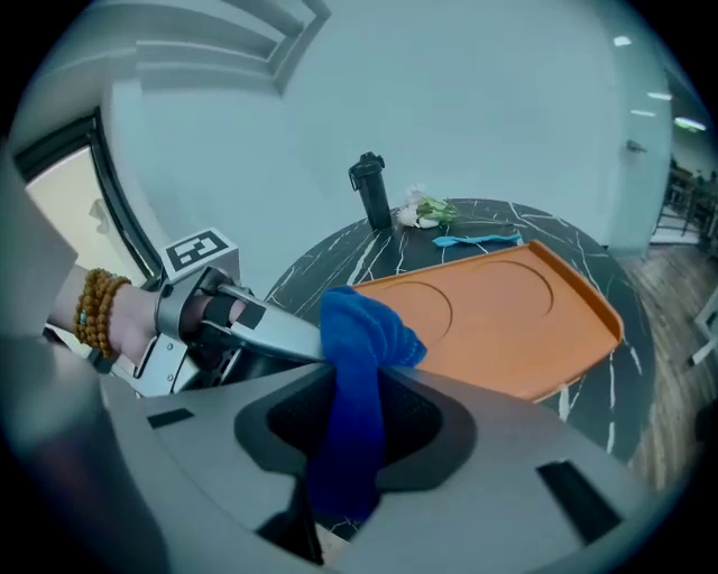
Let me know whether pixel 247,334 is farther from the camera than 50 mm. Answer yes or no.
yes

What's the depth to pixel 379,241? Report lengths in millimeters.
439 mm

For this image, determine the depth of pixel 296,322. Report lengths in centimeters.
11.3 cm

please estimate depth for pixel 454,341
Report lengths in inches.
4.5 in

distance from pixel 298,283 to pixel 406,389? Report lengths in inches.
14.9 in

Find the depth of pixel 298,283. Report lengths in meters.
0.408 m

